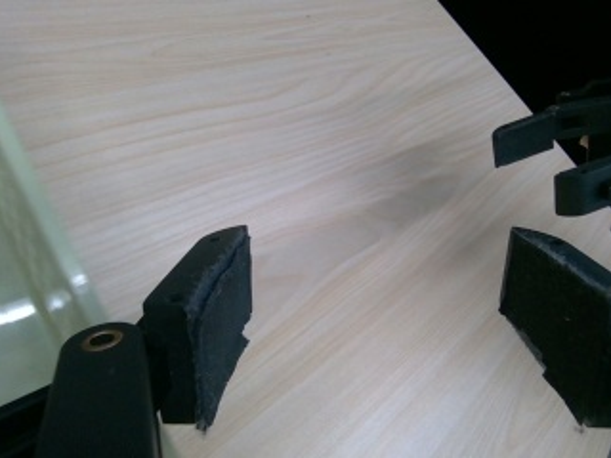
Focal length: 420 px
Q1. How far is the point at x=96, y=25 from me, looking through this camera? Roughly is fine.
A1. Depth: 28 cm.

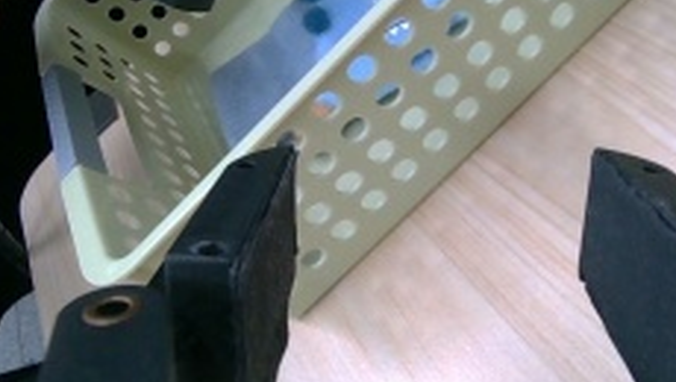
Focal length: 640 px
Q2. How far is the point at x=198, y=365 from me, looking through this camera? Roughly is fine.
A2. Depth: 7 cm.

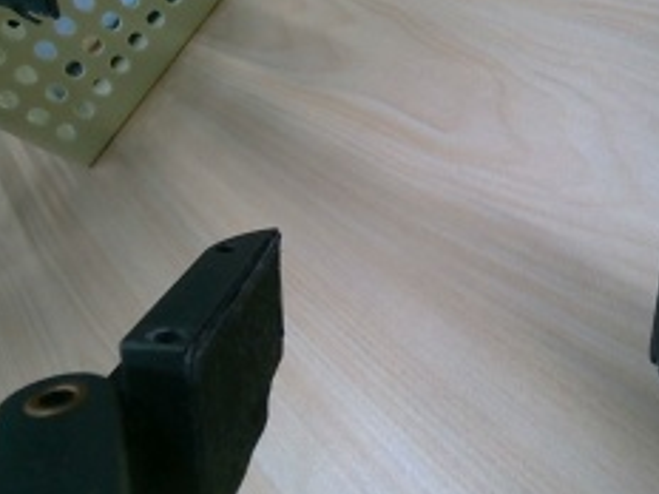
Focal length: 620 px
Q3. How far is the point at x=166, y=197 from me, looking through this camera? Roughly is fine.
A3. Depth: 30 cm.

